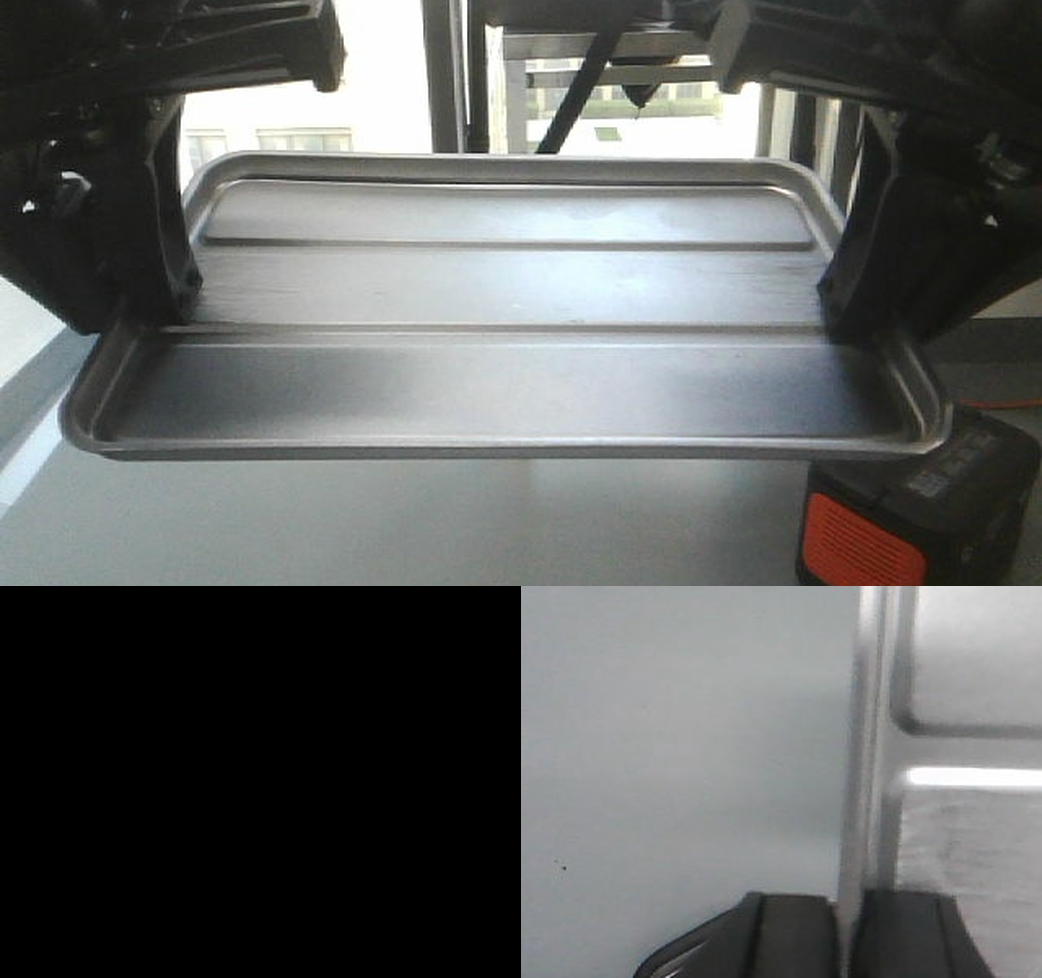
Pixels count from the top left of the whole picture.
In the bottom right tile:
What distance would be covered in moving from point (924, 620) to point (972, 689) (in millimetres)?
13

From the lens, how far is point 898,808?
4.62 inches

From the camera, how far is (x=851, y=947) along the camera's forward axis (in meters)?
0.106

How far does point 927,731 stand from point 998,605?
0.021 meters

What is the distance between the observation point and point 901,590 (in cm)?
11.1

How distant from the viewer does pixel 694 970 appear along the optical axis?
90 millimetres

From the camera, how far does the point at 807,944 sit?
100 millimetres

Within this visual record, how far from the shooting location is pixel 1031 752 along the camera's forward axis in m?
0.127

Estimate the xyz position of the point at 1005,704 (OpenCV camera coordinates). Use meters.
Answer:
(0.034, -0.012, 0.116)

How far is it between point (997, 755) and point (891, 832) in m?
0.021

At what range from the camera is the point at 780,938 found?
10.1 cm

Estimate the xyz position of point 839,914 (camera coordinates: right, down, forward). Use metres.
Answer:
(0.008, 0.019, 0.111)

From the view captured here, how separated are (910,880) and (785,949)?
29 millimetres

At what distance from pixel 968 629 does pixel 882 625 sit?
1.3 cm

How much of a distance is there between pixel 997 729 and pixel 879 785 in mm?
20

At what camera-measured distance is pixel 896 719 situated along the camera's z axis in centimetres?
11.4

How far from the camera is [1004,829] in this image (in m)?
0.133

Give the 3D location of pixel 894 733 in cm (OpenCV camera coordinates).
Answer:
(1.7, -0.7, 11.5)
